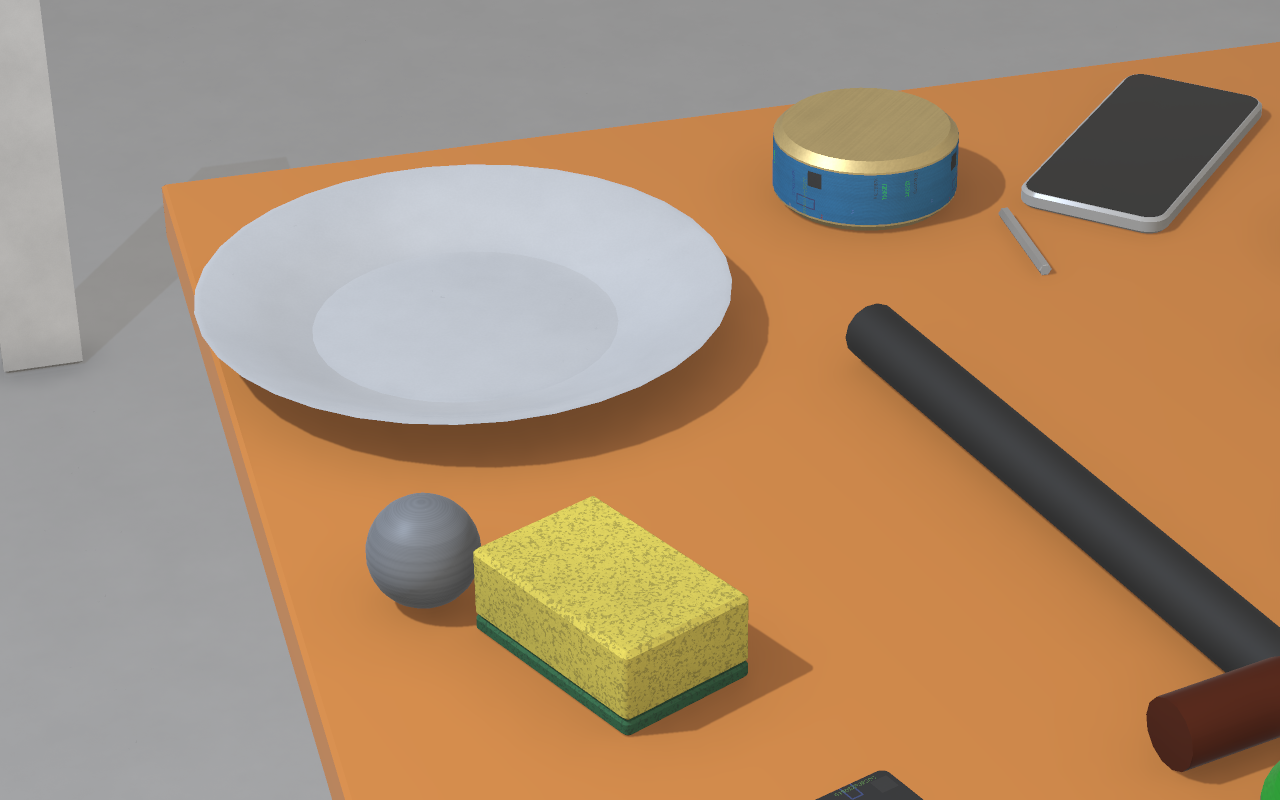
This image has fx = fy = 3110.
Query: Could you check which is nearer to the camera, pixel (x=1097, y=746) or the can at (x=865, y=158)? Answer in a sentence.
Result: The nearer to the camera, of pixel (x=1097, y=746) and the can at (x=865, y=158), is pixel (x=1097, y=746).
Query: Between the can at (x=865, y=158) and the ball at (x=422, y=550), what's the distance? No need to be exact. Reply in plain English.
Result: Straight-line distance, the can at (x=865, y=158) to the ball at (x=422, y=550): 0.4 m.
Query: Say which is nearer to the lens: the plate at (x=462, y=294) or pixel (x=320, y=671). Answer in a sentence.
Result: Of the plate at (x=462, y=294) and pixel (x=320, y=671), the lower depth value goes to pixel (x=320, y=671).
Query: If you stretched a string from pixel (x=432, y=88) straight to the phone at (x=1142, y=153), how long would it be? No need to be exact. Answer in a sentence.
Result: The estimated distance from the phone at (x=1142, y=153) to pixel (x=432, y=88) is 1.9 m.
Query: At what distance from the camera does the phone at (x=1142, y=153) appear? No need to be exact. Answer in a sentence.
Result: The phone at (x=1142, y=153) lies at roughly 1.5 m from the camera.
Query: Which is nearest the camera out of pixel (x=699, y=149) and the ball at (x=422, y=550)? Answer in a sentence.
Result: For pixel (x=699, y=149) versus the ball at (x=422, y=550), closer to the camera is the ball at (x=422, y=550).
